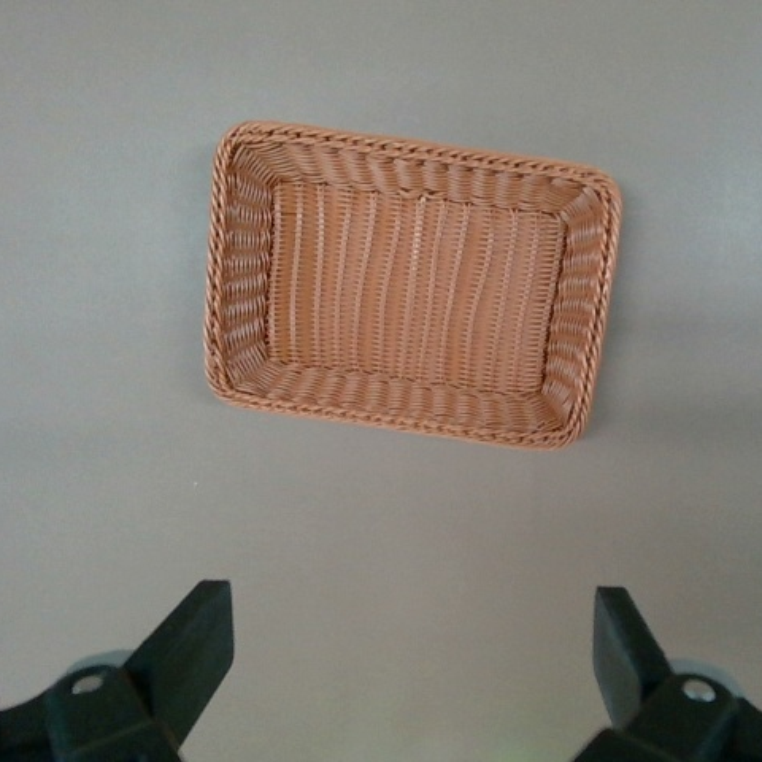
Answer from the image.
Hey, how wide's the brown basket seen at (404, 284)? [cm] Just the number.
24
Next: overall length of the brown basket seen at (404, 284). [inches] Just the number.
13
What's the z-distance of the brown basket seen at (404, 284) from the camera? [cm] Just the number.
58
